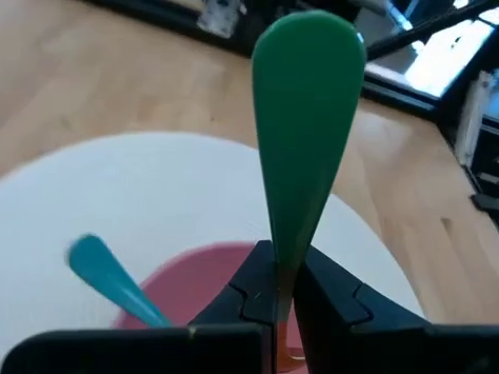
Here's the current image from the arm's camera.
Between the teal-handled spoon located at (133,298) and the green utensil located at (311,52), which would min() with key set to pixel x return, the teal-handled spoon located at (133,298) or the green utensil located at (311,52)?
the teal-handled spoon
If a laser pointer held at the teal-handled spoon located at (133,298) put its dot on the green utensil located at (311,52), in which direction across the image was it shining, left or right?
right
Would it be incorrect to say the teal-handled spoon located at (133,298) sits farther from the lens than the green utensil located at (311,52)?
no
